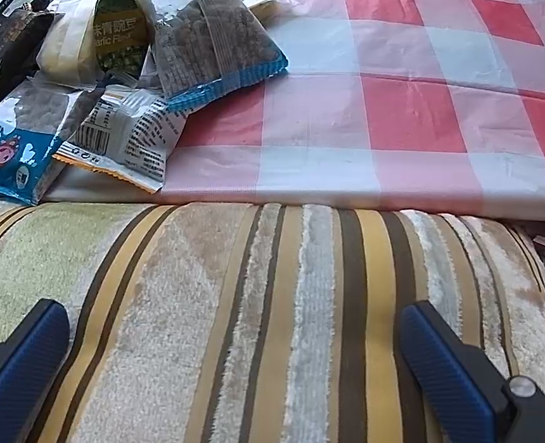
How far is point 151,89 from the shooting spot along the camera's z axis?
190mm

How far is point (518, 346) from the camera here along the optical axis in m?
0.106

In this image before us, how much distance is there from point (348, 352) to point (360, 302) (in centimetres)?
1.6

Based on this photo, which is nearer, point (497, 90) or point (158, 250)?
point (158, 250)

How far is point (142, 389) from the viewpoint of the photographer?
9.3 cm

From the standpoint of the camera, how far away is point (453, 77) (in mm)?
217

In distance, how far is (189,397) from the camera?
93 mm

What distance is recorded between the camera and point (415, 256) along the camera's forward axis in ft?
0.418

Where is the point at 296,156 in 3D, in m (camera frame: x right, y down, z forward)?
(0.012, -0.032, 0.192)

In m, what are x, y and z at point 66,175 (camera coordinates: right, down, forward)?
(-0.107, -0.023, 0.181)

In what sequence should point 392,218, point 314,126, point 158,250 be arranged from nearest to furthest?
1. point 158,250
2. point 392,218
3. point 314,126

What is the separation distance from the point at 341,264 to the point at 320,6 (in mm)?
209

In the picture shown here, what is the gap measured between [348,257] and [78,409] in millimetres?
94

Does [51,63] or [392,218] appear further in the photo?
[51,63]

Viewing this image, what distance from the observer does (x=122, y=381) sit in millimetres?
94

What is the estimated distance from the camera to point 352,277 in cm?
11.9

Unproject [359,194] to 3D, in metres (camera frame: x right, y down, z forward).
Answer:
(0.040, -0.012, 0.176)

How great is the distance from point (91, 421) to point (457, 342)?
9.6cm

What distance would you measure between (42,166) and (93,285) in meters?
0.092

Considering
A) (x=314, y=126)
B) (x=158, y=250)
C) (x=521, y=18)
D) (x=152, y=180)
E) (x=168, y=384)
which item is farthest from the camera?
(x=521, y=18)

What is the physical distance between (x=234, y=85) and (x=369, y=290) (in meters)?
0.139

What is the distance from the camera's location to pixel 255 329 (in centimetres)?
10.6

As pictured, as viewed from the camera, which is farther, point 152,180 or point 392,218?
point 152,180
